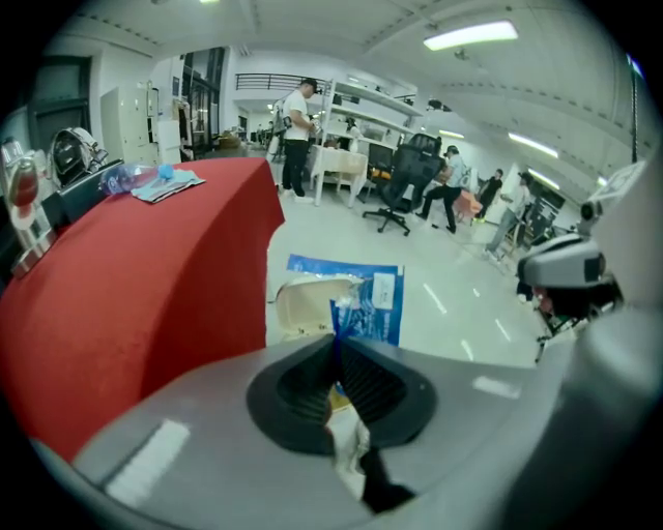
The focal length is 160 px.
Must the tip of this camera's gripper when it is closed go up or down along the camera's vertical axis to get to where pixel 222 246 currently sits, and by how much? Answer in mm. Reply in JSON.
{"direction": "up", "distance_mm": 67}

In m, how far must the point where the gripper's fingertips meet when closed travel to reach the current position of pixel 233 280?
0.172

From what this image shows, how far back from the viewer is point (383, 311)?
137mm

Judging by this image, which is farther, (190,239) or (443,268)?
(443,268)

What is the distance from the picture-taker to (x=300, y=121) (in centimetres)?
141.2

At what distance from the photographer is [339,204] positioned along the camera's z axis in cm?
232.7

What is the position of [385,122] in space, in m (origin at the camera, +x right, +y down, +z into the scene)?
(0.951, -2.470, 2.252)

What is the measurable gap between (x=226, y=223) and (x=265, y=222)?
26.0cm

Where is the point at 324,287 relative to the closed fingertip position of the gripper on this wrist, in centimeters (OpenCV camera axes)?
(-2.8, 1.2, 23.0)

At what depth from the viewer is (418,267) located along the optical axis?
1.542 metres

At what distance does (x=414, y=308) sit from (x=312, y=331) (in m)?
1.015

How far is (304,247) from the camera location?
4.683ft

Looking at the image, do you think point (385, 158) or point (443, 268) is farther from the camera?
point (385, 158)

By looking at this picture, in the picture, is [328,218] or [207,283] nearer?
[207,283]

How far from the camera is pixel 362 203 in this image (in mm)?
2541

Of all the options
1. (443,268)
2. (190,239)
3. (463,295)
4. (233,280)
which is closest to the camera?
(190,239)

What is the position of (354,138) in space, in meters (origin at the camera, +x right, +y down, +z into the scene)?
(0.289, -1.644, 1.836)

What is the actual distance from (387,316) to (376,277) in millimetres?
38

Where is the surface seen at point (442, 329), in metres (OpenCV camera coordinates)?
(0.862, 0.571, 1.028)

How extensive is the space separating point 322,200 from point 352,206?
0.474 metres

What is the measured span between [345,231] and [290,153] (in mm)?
1189

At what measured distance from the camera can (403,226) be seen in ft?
6.493

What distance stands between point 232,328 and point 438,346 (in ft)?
4.208

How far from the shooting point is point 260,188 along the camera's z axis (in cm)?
37.2

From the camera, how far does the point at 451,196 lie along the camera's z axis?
2276mm

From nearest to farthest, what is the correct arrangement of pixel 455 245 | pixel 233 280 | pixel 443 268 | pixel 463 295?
pixel 233 280, pixel 463 295, pixel 443 268, pixel 455 245

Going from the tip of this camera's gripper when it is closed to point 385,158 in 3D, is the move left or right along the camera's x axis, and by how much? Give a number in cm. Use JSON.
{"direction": "right", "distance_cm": 93.1}
